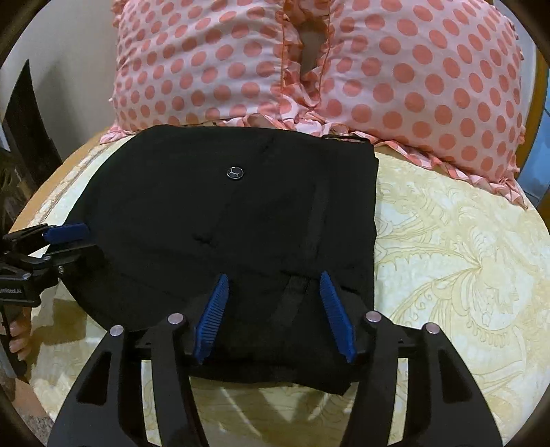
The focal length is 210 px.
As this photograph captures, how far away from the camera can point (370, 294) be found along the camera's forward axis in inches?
4.08

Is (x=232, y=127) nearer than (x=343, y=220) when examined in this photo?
No

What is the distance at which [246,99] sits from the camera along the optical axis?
288 mm

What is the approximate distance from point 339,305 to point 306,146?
0.500 ft

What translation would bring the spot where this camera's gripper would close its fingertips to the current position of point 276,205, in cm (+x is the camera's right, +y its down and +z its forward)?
(0.0, -4.9, 1.6)

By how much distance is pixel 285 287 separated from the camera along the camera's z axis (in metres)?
0.11

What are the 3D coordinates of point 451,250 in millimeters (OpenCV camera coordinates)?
(169, 25, 149)

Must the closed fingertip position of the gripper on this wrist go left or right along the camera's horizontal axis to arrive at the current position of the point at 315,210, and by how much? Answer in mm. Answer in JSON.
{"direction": "right", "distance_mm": 26}

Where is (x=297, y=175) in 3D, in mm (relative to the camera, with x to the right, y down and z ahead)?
(18, -38, 163)

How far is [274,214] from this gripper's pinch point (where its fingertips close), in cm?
4.4

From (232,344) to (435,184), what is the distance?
28.2cm

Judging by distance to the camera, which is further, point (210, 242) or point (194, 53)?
point (194, 53)

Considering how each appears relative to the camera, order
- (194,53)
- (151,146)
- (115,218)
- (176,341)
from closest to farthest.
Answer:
(176,341), (115,218), (151,146), (194,53)

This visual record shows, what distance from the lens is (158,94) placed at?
0.30m

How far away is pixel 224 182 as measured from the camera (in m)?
0.17

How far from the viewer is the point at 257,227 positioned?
137 mm

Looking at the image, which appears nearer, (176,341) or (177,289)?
(176,341)

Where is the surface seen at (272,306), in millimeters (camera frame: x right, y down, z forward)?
(-1, 43, 106)

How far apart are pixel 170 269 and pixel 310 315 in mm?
90

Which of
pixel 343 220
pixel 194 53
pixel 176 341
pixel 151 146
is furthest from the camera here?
pixel 194 53

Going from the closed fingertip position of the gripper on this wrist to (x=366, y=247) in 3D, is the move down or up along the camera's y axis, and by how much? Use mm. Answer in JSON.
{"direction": "up", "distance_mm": 22}

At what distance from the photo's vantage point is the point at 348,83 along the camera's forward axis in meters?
0.24

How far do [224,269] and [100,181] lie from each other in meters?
0.21

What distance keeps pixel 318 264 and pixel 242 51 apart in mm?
329

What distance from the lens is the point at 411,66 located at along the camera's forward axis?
17.3cm

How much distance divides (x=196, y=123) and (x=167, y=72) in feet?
0.40

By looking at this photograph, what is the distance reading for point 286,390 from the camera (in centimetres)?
9.5
